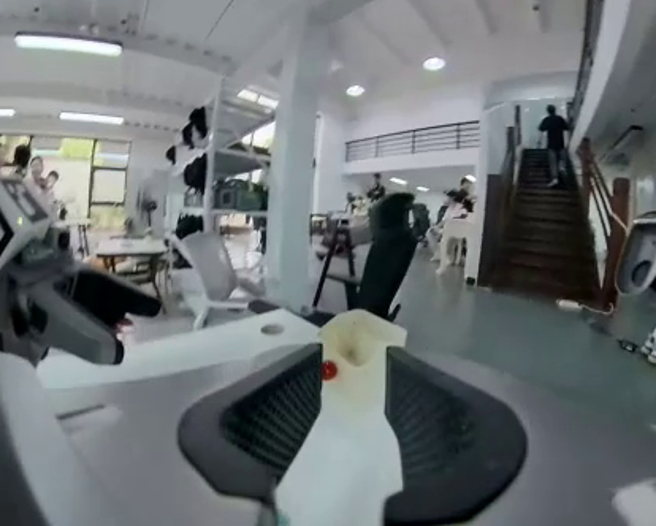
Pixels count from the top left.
Depth to point column 542, row 301, please. [feet]
Answer:
6.2 feet
Need to know the nearer one: point column 411, row 290 or point column 322, row 11.
Answer:
point column 322, row 11
What margin of depth does point column 501, row 189 have over point column 430, row 339? [feet]
Answer:
1.9 feet
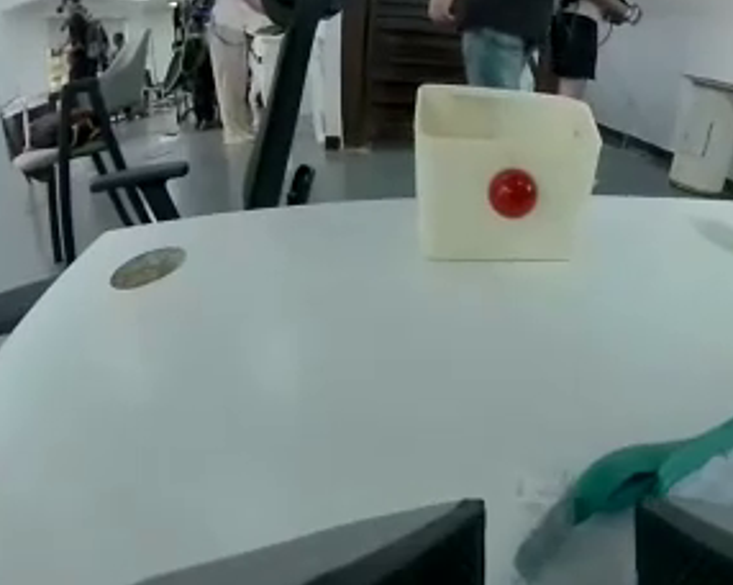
Depth to point column 421, row 221, please. [feet]
Answer:
0.9 feet
Need to know the nearer one: point column 657, row 39 or point column 239, row 347.
Answer:
point column 239, row 347
